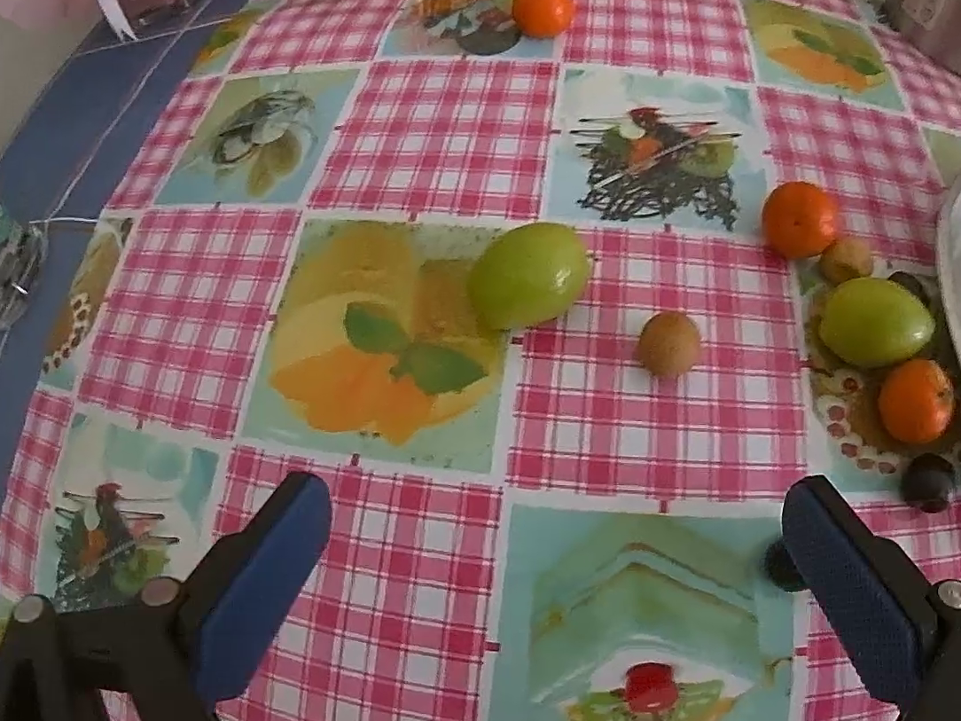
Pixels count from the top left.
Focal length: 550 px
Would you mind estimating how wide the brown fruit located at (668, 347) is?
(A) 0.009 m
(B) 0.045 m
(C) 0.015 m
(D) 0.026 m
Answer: D
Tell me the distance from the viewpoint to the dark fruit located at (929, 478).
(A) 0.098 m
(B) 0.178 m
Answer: B
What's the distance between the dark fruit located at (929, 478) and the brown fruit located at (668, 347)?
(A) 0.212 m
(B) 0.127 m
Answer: B
